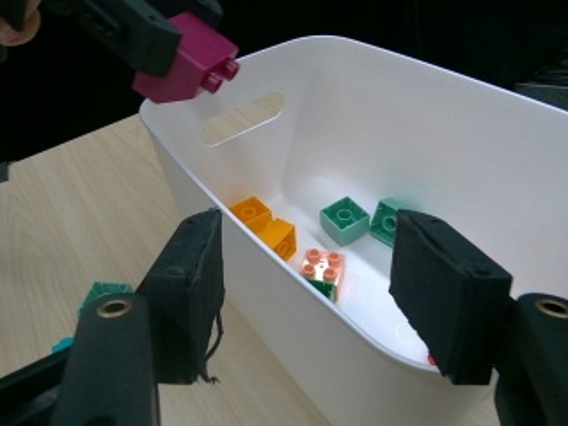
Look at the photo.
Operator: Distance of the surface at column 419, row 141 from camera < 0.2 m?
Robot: no
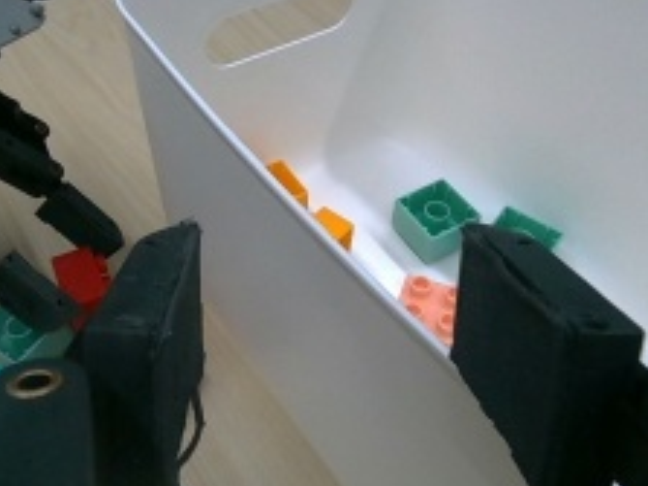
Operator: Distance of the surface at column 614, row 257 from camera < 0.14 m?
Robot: no
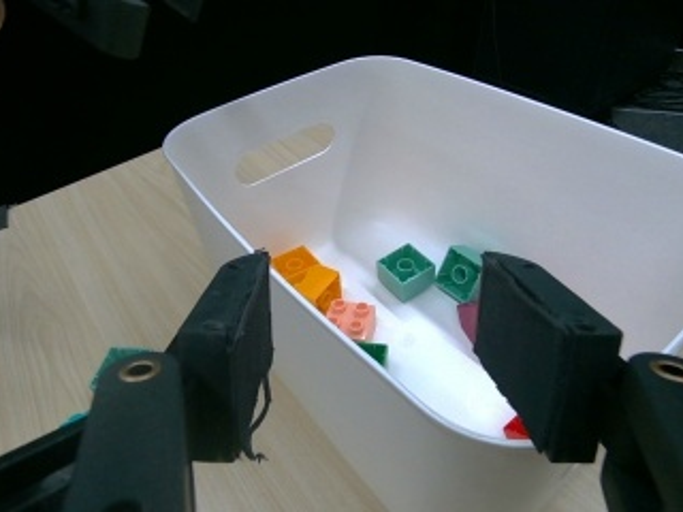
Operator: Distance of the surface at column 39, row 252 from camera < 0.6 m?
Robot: yes
